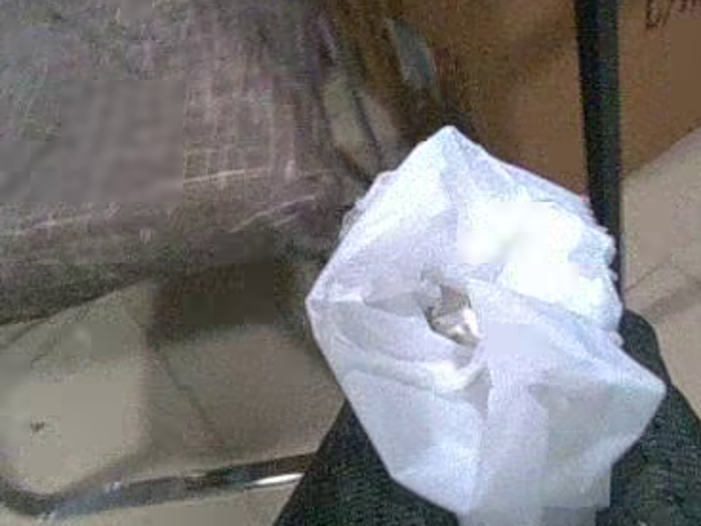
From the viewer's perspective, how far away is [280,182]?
49.8 cm

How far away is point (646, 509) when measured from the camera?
6.0cm

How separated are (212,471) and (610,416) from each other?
0.827 metres

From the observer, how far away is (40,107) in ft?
2.046

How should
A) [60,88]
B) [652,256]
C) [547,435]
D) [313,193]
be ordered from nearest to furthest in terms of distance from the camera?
[547,435] < [313,193] < [60,88] < [652,256]

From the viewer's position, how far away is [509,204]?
7.0 cm

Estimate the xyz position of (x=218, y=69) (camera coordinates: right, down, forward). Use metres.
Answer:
(-0.095, -0.140, 0.582)

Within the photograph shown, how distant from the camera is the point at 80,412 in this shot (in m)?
0.939

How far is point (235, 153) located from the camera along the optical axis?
52.1 cm

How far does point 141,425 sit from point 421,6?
55.9 centimetres

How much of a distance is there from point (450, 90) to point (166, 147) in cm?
42.9

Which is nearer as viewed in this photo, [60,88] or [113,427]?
[60,88]

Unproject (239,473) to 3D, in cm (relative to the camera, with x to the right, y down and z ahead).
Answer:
(-11.8, 22.5, 83.5)

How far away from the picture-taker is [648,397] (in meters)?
0.061

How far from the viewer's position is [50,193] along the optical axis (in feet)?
1.822

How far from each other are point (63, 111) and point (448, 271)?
0.598m

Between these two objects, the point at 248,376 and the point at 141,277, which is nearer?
the point at 141,277

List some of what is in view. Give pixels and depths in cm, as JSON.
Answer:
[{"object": "crumpled white plastic wrapper", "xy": [473, 349], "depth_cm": 6.5}]
